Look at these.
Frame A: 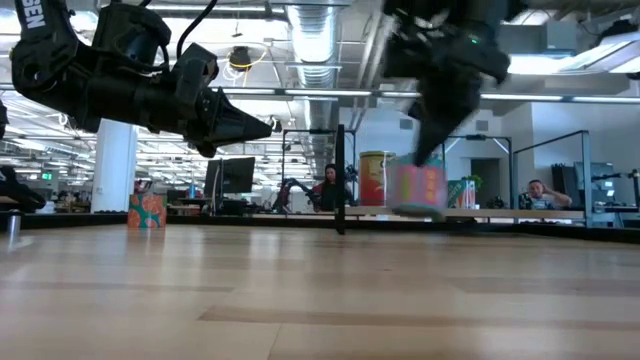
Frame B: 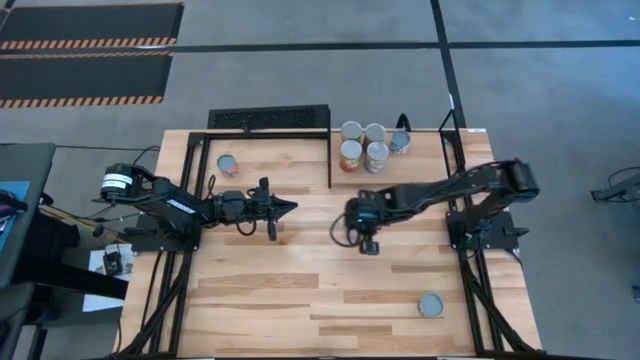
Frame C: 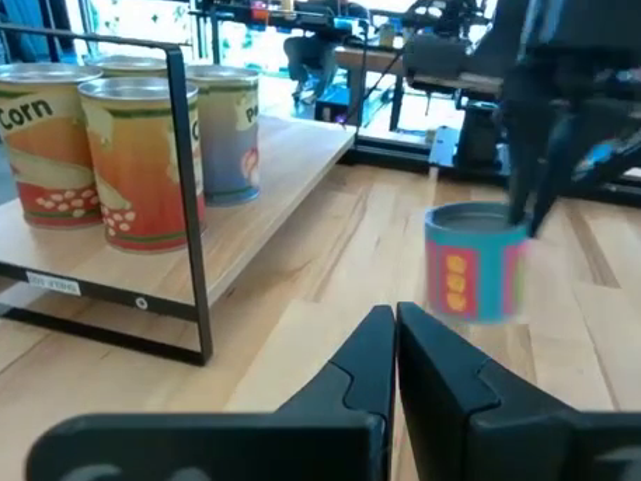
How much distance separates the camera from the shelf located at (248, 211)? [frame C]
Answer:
About 37.4 cm.
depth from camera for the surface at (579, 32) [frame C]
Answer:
Roughly 18.8 cm.
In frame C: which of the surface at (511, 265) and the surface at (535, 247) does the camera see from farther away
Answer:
The more distant is the surface at (535, 247).
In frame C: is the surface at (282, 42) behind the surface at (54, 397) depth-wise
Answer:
yes
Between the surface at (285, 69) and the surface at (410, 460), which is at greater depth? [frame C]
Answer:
The more distant is the surface at (285, 69).
